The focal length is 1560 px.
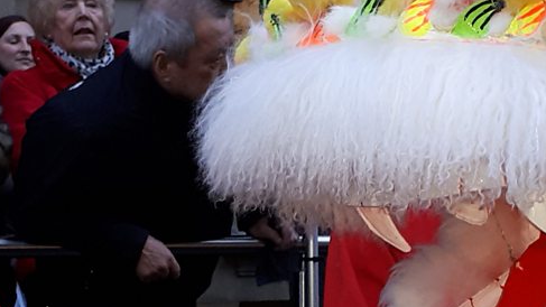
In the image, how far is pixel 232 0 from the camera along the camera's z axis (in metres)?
7.66

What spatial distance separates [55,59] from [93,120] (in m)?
0.74

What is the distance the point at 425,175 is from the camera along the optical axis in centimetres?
209

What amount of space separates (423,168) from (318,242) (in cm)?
256

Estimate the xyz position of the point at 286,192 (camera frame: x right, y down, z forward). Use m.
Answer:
(0.02, 0.06, 2.29)

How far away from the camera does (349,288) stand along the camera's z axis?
305 cm

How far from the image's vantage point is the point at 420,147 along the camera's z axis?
2069mm

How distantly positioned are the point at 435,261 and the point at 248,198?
498mm

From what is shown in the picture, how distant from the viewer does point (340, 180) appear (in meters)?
2.17

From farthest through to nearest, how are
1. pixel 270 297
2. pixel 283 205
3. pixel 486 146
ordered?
pixel 270 297
pixel 283 205
pixel 486 146

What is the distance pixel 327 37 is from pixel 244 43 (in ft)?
0.74

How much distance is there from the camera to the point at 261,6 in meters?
5.33

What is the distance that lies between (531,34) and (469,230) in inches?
23.5

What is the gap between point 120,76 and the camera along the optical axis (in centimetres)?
467

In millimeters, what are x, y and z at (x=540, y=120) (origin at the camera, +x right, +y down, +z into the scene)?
(354, -44, 2052)

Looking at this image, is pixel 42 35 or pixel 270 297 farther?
pixel 270 297

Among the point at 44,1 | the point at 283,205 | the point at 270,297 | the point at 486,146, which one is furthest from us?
the point at 270,297

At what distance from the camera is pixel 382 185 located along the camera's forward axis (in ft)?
7.05

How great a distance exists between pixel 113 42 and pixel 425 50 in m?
3.64

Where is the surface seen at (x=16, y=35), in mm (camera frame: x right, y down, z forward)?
(-890, -412, 5586)

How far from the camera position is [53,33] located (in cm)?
533
